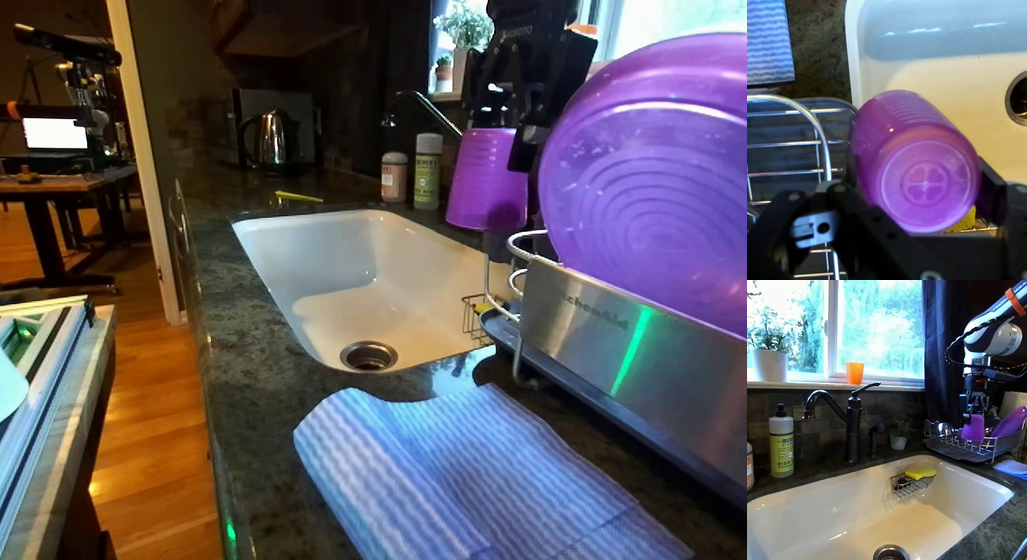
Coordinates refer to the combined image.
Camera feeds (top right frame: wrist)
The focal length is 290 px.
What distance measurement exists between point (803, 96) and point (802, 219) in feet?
0.756

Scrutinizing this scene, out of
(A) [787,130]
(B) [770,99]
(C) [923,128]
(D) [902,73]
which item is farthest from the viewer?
(D) [902,73]

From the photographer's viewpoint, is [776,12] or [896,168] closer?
[896,168]

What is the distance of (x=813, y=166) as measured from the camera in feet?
0.962

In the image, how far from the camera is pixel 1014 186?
130 millimetres

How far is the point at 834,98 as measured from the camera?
0.947 ft

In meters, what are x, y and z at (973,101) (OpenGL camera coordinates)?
(0.167, 0.076, -0.579)

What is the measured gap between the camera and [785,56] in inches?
11.63

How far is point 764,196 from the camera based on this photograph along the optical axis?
0.289 metres

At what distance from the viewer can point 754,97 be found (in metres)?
0.195

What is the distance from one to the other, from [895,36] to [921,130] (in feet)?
1.319

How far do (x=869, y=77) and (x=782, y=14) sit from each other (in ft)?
0.797

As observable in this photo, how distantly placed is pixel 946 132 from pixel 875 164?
3.7cm

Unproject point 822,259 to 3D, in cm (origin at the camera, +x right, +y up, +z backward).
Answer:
(-7.2, -13.1, -30.7)

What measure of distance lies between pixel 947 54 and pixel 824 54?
30.2 centimetres

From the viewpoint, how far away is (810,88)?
0.313m

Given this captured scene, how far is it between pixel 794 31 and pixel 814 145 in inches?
4.94

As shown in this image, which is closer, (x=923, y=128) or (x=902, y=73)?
(x=923, y=128)

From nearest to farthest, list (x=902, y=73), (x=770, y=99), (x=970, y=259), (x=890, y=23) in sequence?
(x=970, y=259)
(x=770, y=99)
(x=890, y=23)
(x=902, y=73)

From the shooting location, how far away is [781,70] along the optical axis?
0.299 meters

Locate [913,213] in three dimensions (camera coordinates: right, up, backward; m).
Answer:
(0.013, -0.037, -0.147)

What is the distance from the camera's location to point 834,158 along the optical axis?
1.006ft
